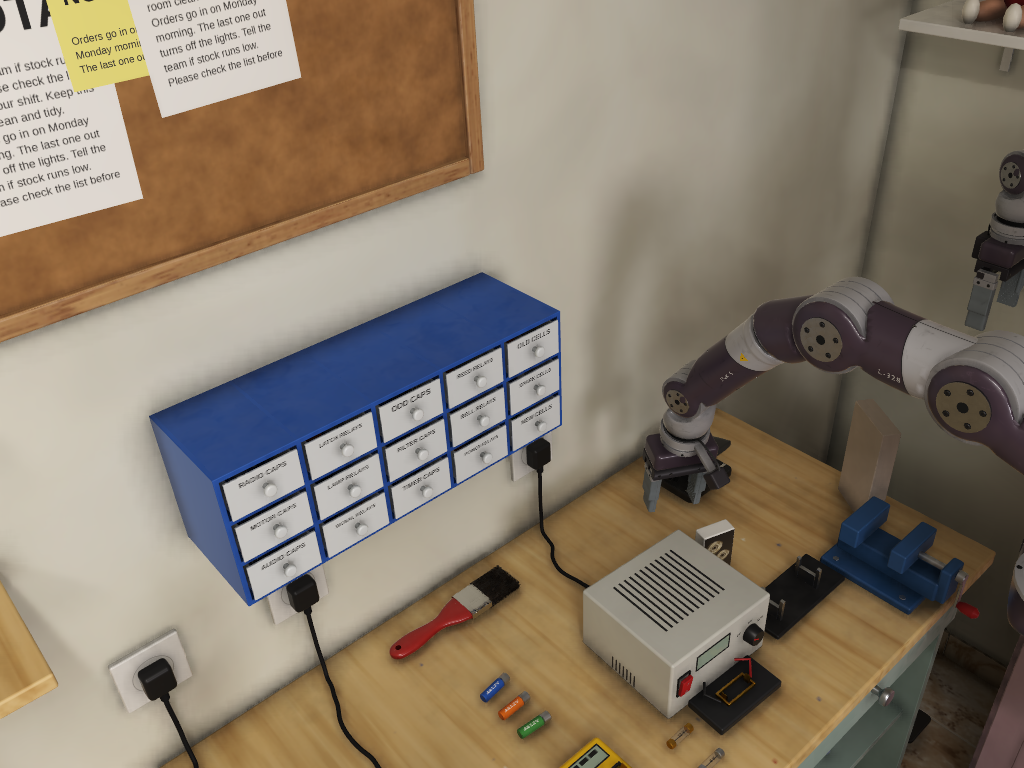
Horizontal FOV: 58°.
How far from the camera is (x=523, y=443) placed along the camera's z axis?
46.32 inches

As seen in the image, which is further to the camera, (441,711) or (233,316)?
(441,711)

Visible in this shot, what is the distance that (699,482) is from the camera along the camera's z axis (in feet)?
4.503

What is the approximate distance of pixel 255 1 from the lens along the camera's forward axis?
2.833 feet

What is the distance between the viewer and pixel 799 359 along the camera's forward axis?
1052mm

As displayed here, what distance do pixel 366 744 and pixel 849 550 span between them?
772 millimetres

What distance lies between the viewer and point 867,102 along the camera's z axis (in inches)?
67.35

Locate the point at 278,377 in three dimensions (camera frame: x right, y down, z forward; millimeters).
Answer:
(-261, -7, 1030)

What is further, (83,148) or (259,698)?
(259,698)

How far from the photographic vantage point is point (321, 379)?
40.26 inches

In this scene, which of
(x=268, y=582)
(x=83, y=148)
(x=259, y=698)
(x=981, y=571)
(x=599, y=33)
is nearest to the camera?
(x=83, y=148)

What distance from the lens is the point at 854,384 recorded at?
2.113m

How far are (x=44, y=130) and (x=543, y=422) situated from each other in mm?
638

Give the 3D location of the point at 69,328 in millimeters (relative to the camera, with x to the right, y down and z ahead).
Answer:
(-425, -53, 886)

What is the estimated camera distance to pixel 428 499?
109.8 centimetres

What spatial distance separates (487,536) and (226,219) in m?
0.717

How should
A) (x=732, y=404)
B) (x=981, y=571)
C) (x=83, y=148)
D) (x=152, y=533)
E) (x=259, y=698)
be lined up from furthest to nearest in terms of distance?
(x=732, y=404) → (x=981, y=571) → (x=259, y=698) → (x=152, y=533) → (x=83, y=148)

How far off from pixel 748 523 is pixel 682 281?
1.360 ft

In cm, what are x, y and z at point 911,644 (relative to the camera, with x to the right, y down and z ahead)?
(56.8, 37.0, 131.1)

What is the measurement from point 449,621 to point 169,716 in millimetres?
395

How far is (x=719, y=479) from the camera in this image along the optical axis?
4.084ft

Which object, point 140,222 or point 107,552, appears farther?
point 107,552

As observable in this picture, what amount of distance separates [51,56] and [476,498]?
848mm
